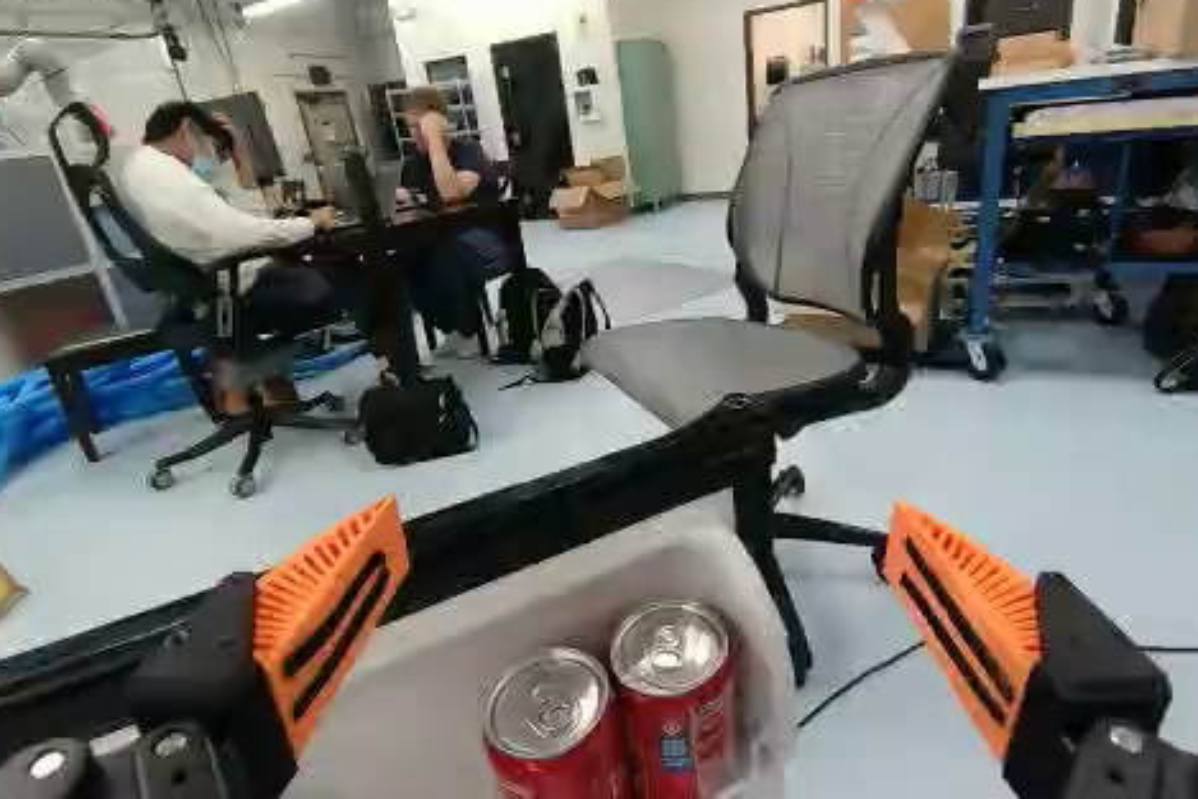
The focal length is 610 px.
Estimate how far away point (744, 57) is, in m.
6.434
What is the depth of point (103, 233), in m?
1.908
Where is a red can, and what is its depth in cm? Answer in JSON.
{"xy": [555, 744], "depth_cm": 24.1}
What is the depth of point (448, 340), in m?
3.283
